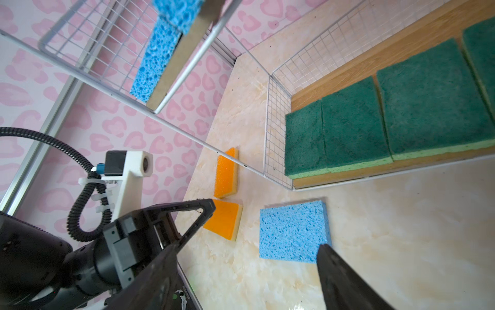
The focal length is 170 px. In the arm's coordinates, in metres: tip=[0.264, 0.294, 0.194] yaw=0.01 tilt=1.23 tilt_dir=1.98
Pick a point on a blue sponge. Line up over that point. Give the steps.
Blue sponge: at (294, 228)
Going straight down, the gripper lands at: (363, 265)
Offset right in the image ≈ -0.075 m
Offset up in the image ≈ 0.049 m
Image right, in the arm's axes = (cos(yaw), sin(yaw)) = (cos(0.01), sin(0.01)) = (1.000, 0.010)
Image up, in the arm's axes = (-sin(yaw), cos(yaw)) = (-0.010, 1.000)
Move = offset right * image right + offset up * image up = -0.075 * (1.000, 0.010) + 0.049 * (-0.010, 1.000) = (-0.075, 0.048) m
Goal = tip + move = (0.264, 0.294) + (-0.075, 0.048) = (0.189, 0.342) m
Length of the move = sqrt((-0.075)^2 + 0.048^2) = 0.089 m
Lined up already (within 0.02 m)? 0.089 >= 0.02, so no
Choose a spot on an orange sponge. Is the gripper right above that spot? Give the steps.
Orange sponge: at (222, 224)
Going straight down, the gripper lands at: (363, 265)
Offset right in the image ≈ -0.253 m
Offset up in the image ≈ 0.087 m
Image right, in the arm's axes = (cos(yaw), sin(yaw)) = (cos(0.01), sin(0.01)) = (1.000, 0.010)
Image up, in the arm's axes = (-sin(yaw), cos(yaw)) = (-0.010, 1.000)
Move = offset right * image right + offset up * image up = -0.253 * (1.000, 0.010) + 0.087 * (-0.010, 1.000) = (-0.254, 0.084) m
Goal = tip + move = (0.264, 0.294) + (-0.254, 0.084) = (0.010, 0.378) m
Length of the move = sqrt((-0.254)^2 + 0.084^2) = 0.268 m
Lined up (within 0.02 m)? 0.268 >= 0.02, so no
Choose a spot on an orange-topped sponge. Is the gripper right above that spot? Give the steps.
Orange-topped sponge: at (227, 168)
Going straight down, the gripper lands at: (363, 265)
Offset right in the image ≈ -0.237 m
Offset up in the image ≈ 0.211 m
Image right, in the arm's axes = (cos(yaw), sin(yaw)) = (cos(0.01), sin(0.01)) = (1.000, 0.010)
Image up, in the arm's axes = (-sin(yaw), cos(yaw)) = (-0.010, 1.000)
Move = offset right * image right + offset up * image up = -0.237 * (1.000, 0.010) + 0.211 * (-0.010, 1.000) = (-0.239, 0.209) m
Goal = tip + move = (0.264, 0.294) + (-0.239, 0.209) = (0.025, 0.503) m
Length of the move = sqrt((-0.239)^2 + 0.209^2) = 0.317 m
Lined up (within 0.02 m)? 0.317 >= 0.02, so no
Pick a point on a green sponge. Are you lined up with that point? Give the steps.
Green sponge: at (435, 113)
Going straight down, the gripper lands at: (363, 265)
Offset right in the image ≈ 0.119 m
Offset up in the image ≈ 0.118 m
Image right, in the arm's axes = (cos(yaw), sin(yaw)) = (cos(0.01), sin(0.01)) = (1.000, 0.010)
Image up, in the arm's axes = (-sin(yaw), cos(yaw)) = (-0.010, 1.000)
Move = offset right * image right + offset up * image up = 0.119 * (1.000, 0.010) + 0.118 * (-0.010, 1.000) = (0.118, 0.119) m
Goal = tip + move = (0.264, 0.294) + (0.118, 0.119) = (0.382, 0.413) m
Length of the move = sqrt(0.118^2 + 0.119^2) = 0.168 m
Lined up (within 0.02 m)? 0.168 >= 0.02, so no
